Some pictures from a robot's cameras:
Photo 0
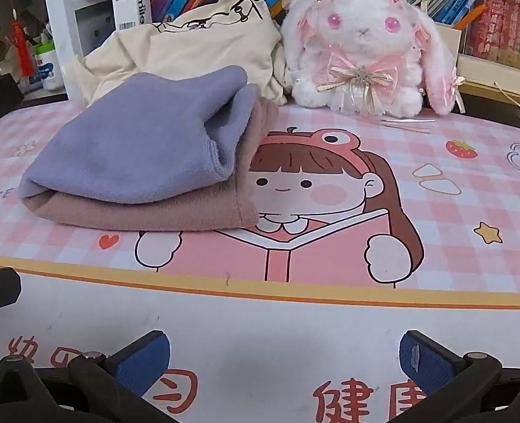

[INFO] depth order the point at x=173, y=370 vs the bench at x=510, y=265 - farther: bench at x=510, y=265
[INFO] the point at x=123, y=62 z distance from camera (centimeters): 44.6
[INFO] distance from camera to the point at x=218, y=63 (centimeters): 42.7
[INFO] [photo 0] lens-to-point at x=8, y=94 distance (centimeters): 55.2
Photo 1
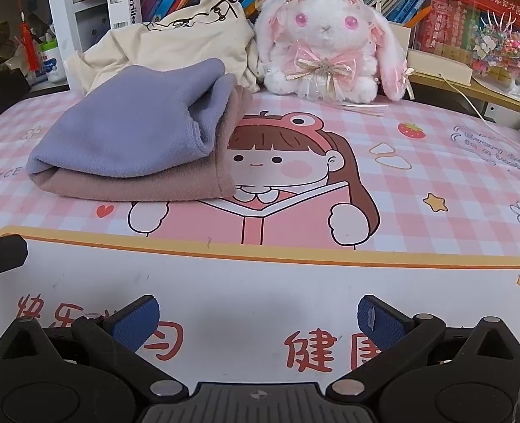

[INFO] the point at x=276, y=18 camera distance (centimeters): 33.4
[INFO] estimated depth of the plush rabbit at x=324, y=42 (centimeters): 33.5
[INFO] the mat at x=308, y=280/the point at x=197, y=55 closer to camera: mat at x=308, y=280
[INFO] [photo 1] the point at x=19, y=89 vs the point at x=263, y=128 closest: point at x=263, y=128
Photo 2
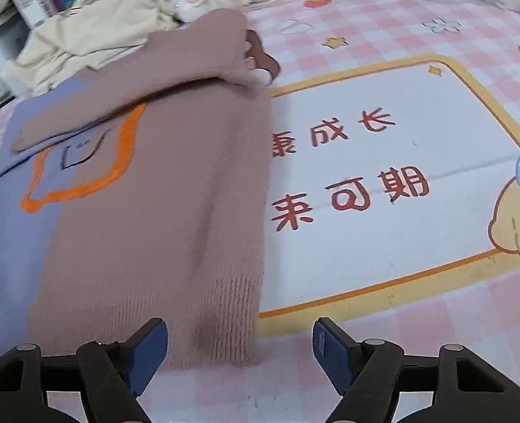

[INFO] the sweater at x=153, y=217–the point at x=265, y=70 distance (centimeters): 18.3
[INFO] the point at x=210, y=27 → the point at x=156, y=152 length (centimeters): 22.7
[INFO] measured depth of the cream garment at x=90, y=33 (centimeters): 49.3
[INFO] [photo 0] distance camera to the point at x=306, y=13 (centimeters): 36.4
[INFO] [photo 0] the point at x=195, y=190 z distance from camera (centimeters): 23.6
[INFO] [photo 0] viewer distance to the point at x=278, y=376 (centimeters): 16.6
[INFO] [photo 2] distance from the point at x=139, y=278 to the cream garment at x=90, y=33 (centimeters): 48.8
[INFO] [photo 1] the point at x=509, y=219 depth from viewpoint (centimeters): 23.5
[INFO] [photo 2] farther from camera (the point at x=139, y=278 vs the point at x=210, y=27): point at x=210, y=27
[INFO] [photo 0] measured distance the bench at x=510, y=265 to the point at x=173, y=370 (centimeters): 23.7
